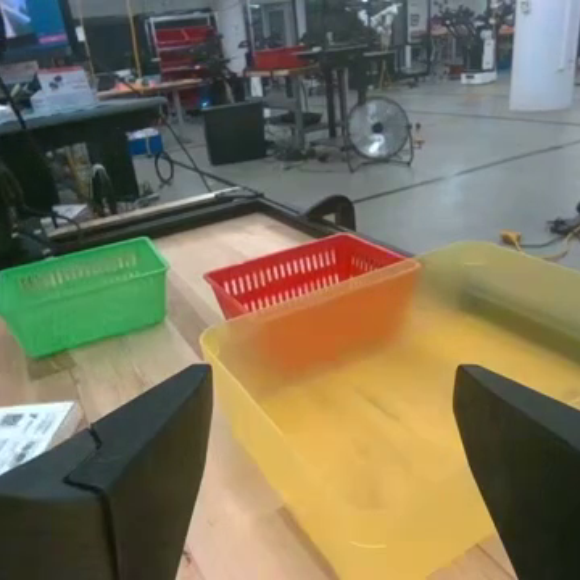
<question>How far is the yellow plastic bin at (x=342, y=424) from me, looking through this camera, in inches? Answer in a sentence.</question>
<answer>In camera coordinates, the yellow plastic bin at (x=342, y=424) has a depth of 13.7 in.</answer>
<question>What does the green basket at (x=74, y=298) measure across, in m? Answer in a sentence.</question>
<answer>The width of the green basket at (x=74, y=298) is 0.140 m.</answer>
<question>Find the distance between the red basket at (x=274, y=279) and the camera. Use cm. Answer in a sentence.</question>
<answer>Relative to the camera, the red basket at (x=274, y=279) sits at a depth of 48.4 cm.</answer>
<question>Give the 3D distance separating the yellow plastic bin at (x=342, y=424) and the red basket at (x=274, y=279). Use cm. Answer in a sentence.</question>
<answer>The yellow plastic bin at (x=342, y=424) and the red basket at (x=274, y=279) sit about 17.6 cm from each other.</answer>
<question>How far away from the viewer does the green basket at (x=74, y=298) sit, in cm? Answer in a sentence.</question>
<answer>Measured from the camera, the green basket at (x=74, y=298) is 45.9 cm away.</answer>
